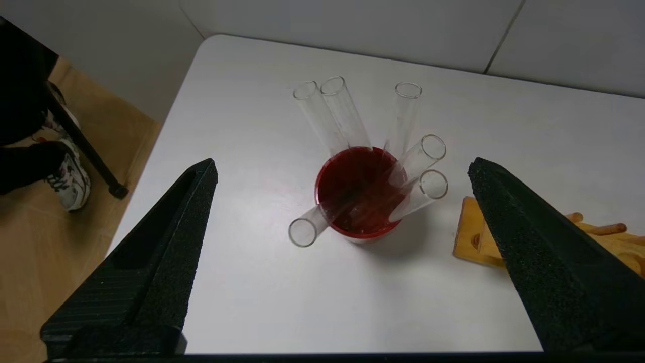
What's the depth to the red cup @ (357,191)?
About 0.327 m.
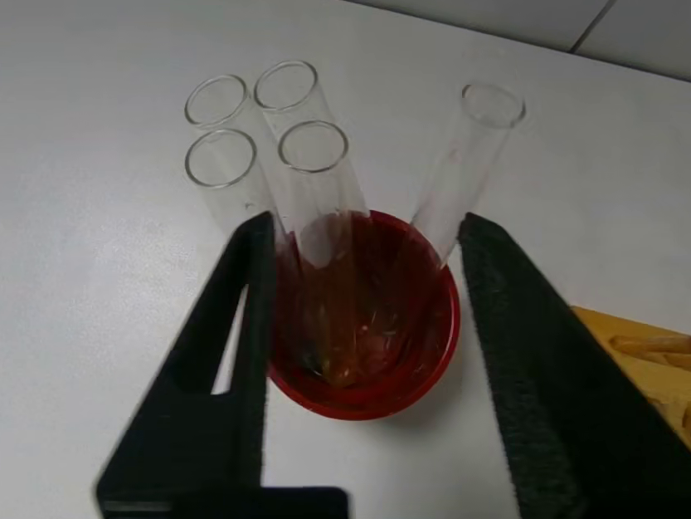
What's the depth to the cup @ (379,393)?
About 0.224 m.
